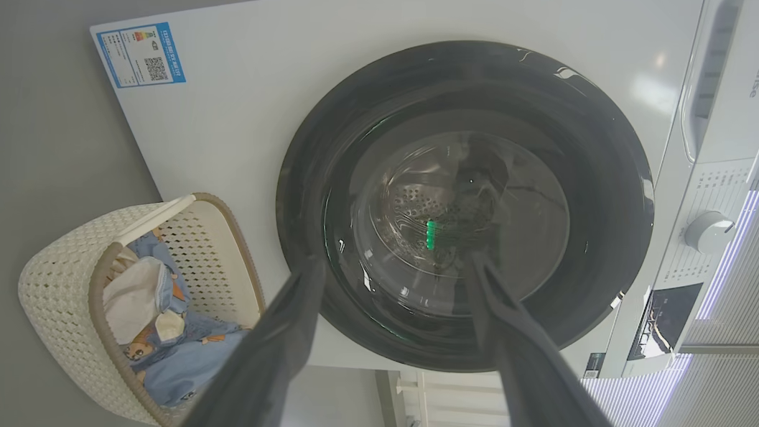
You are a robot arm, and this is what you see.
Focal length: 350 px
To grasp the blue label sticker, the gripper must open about 70mm.
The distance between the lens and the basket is 340mm.
